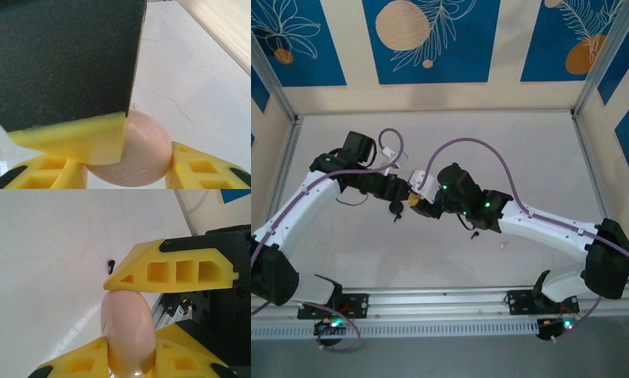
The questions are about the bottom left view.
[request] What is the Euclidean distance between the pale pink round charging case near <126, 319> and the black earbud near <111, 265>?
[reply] approximately 293 millimeters
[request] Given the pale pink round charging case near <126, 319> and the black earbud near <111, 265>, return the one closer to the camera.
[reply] the pale pink round charging case
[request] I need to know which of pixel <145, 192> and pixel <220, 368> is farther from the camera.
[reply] pixel <145, 192>
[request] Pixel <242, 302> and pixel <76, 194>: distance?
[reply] approximately 337 millimeters
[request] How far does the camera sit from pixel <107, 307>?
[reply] approximately 84 millimeters
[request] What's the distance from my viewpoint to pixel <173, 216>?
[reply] approximately 583 millimeters
